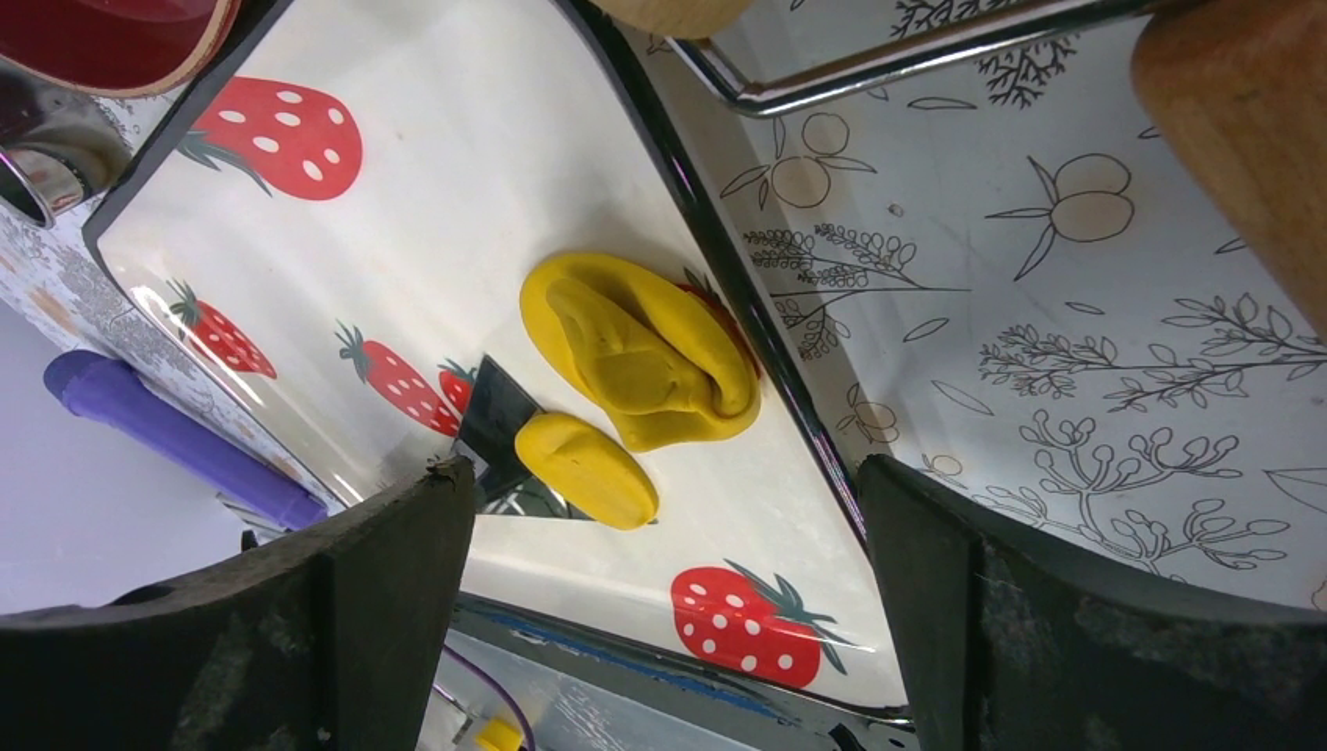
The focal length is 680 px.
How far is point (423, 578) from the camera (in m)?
0.118
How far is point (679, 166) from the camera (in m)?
0.123
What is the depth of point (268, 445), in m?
0.473
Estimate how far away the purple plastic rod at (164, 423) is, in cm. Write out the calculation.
Real size ≈ 22.7 cm
Edges: (51, 362), (324, 509)
Apparent size = sqrt((324 - 51)^2 + (509 - 362)^2) = 310 px
Depth = focal length * real size / apparent size = 680 * 22.7 / 310 = 49.8 cm
